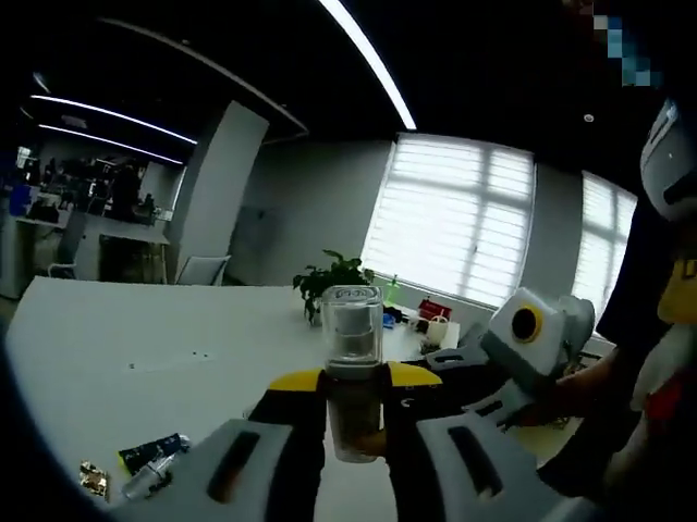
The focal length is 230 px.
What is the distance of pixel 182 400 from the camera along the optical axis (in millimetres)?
305

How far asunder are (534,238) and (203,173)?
147.14 inches

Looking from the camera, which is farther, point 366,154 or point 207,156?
point 366,154

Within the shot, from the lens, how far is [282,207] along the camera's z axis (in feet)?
10.490

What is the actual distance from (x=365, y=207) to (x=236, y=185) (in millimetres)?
1728

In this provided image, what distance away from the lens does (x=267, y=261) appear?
3.226 m

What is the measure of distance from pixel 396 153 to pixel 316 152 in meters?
1.212

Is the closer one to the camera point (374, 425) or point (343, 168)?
point (374, 425)

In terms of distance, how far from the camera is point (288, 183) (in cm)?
322.2

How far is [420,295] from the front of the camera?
7.674ft

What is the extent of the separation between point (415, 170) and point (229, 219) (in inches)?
96.65

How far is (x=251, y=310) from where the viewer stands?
0.938 metres

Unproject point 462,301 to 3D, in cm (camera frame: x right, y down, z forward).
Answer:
(109.9, 42.1, 210.6)

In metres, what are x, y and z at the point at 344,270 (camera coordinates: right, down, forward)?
(-0.038, 0.045, 1.028)

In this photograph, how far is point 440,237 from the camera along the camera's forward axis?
2311 mm

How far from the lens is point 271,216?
3.271 m

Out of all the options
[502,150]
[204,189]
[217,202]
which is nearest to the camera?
[502,150]

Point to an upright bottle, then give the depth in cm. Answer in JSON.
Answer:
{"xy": [352, 364], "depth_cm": 9.4}
